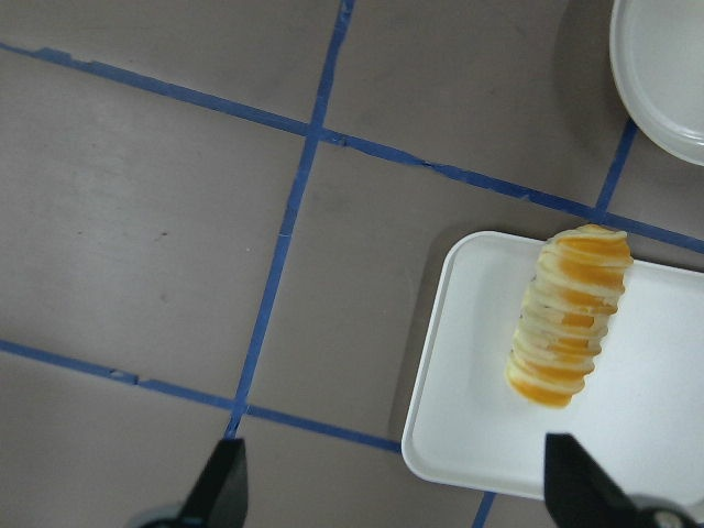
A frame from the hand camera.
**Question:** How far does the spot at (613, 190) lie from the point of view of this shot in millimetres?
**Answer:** 409 millimetres

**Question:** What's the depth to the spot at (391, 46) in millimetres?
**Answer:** 384 millimetres

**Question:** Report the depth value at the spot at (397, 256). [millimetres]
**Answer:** 417 millimetres

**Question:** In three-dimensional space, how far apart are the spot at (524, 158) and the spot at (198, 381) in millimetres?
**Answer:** 325 millimetres

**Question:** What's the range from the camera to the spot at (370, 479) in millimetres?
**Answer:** 458 millimetres

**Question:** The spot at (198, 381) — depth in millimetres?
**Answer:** 436 millimetres

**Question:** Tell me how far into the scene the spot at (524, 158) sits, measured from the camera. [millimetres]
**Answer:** 403 millimetres

